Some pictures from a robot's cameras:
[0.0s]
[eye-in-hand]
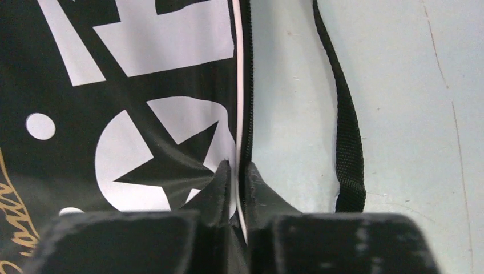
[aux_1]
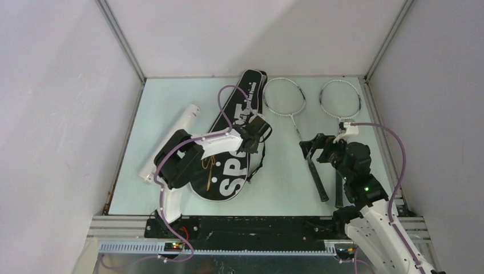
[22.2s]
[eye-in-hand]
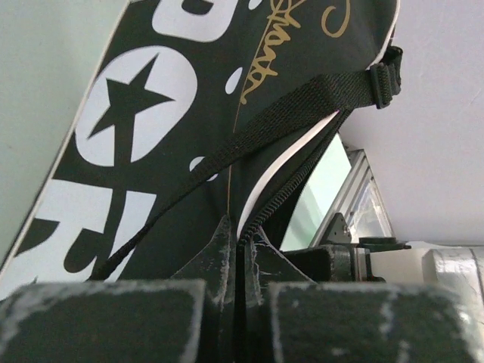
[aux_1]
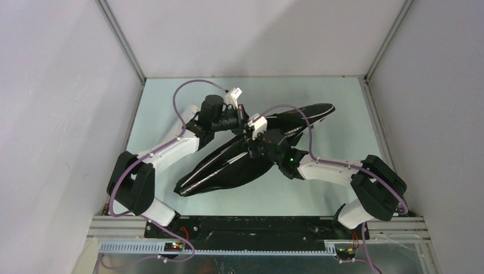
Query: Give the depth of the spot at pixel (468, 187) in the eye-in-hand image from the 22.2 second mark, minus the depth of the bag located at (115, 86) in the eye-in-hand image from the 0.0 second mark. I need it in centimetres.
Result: 54 centimeters
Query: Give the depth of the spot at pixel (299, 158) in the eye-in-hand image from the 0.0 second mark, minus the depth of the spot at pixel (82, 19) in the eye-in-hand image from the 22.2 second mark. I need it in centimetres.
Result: -15 centimeters
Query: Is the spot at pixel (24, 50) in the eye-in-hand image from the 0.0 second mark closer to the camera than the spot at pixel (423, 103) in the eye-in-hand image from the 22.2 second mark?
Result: yes
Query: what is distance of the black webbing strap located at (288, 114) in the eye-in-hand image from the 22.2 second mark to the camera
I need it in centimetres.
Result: 12 centimeters
